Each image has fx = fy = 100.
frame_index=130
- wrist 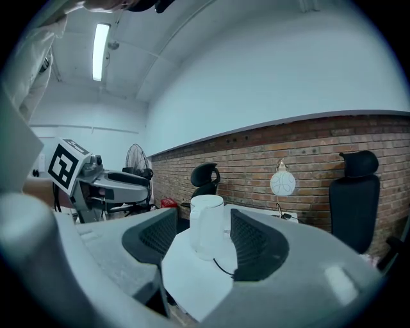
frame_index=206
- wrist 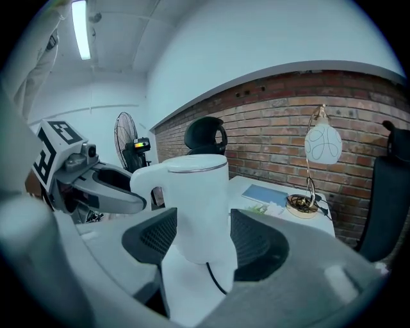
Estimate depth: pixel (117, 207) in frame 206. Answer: 88 mm
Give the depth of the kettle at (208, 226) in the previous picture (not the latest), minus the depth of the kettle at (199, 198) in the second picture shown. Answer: 163 mm
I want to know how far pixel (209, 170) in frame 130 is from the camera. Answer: 746 mm
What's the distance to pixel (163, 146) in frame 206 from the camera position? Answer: 2008 mm
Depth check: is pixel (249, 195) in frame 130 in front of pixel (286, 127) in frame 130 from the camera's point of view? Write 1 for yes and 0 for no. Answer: 0
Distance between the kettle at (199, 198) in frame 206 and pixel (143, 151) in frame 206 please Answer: 1043 mm
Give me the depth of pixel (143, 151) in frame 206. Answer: 937 mm
